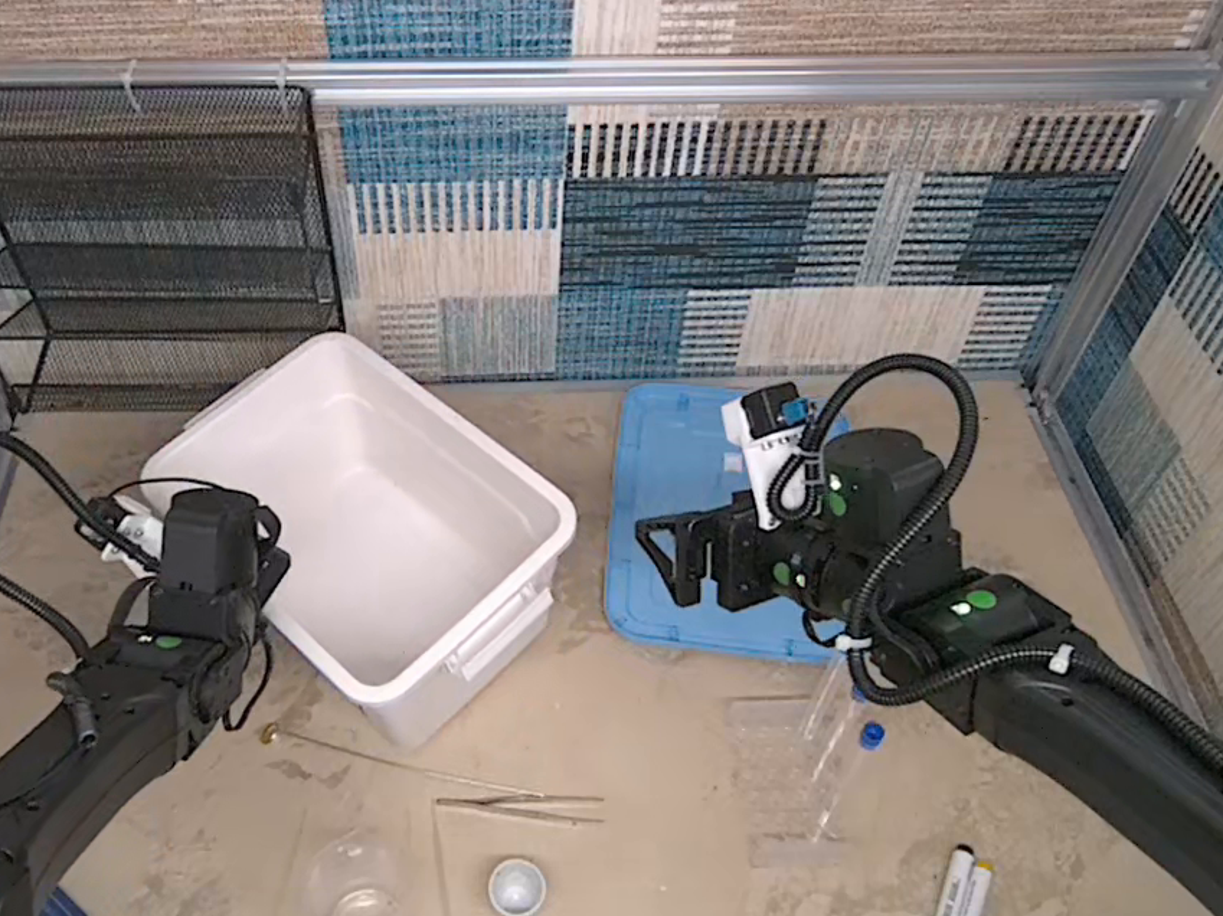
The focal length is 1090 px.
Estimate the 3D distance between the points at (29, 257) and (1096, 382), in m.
1.144
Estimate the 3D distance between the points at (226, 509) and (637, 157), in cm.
59.1
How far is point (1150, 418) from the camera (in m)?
1.104
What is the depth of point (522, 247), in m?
1.145
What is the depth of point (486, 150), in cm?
105.8
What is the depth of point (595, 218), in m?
1.123
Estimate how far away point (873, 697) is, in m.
0.605
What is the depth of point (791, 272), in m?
1.186
